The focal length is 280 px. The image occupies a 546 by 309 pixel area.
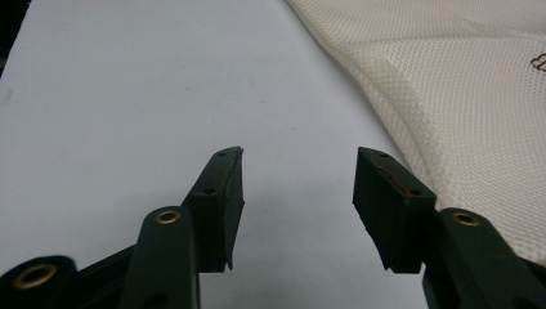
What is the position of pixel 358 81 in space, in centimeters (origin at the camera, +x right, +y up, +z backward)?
(6.5, 5.6, -21.2)

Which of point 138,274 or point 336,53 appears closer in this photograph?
point 138,274

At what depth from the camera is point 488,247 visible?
60 millimetres

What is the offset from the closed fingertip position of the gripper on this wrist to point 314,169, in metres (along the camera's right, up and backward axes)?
(0.016, -0.001, -0.056)

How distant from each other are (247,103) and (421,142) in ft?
0.383

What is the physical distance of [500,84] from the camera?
22.1 cm

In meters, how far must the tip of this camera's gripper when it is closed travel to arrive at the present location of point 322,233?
0.049

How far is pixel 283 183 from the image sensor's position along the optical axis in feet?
0.529

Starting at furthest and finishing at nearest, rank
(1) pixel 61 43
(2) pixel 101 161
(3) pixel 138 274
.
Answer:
1. (1) pixel 61 43
2. (2) pixel 101 161
3. (3) pixel 138 274

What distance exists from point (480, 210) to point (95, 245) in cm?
20.6

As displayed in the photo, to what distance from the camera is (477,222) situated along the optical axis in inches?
2.68

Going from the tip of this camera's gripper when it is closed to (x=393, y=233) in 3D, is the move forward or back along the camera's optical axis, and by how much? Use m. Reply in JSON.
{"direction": "back", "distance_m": 0.035}

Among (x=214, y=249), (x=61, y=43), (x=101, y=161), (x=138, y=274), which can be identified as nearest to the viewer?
(x=138, y=274)

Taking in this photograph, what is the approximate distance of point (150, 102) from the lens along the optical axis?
188 millimetres

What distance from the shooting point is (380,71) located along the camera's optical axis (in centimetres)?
19.9

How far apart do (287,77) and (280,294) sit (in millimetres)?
155

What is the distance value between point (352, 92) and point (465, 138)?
3.35 inches

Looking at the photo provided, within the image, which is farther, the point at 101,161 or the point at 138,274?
the point at 101,161

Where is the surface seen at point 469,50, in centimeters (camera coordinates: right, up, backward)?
(16.0, 8.5, -22.6)

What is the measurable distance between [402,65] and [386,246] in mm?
170

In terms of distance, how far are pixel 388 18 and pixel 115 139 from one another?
0.285 m

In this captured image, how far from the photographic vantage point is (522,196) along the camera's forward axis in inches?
6.62

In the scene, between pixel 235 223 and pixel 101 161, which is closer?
pixel 235 223

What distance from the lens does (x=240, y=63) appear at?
8.82 inches

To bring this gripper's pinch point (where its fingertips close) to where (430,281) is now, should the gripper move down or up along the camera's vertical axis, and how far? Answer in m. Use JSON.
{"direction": "down", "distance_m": 0.024}

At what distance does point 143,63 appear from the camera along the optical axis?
0.212 metres

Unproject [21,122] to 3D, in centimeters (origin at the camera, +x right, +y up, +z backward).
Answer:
(-15.2, 1.9, -16.7)
